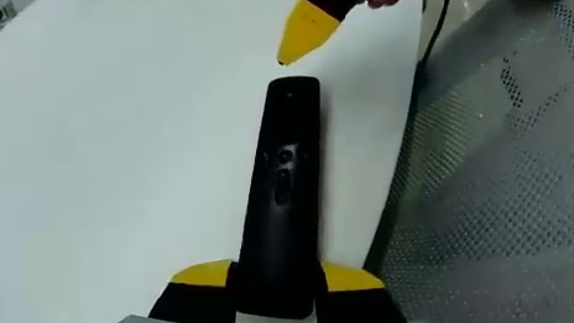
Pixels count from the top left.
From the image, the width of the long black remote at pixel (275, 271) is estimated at 3 centimetres.
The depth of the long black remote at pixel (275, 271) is 10 centimetres.
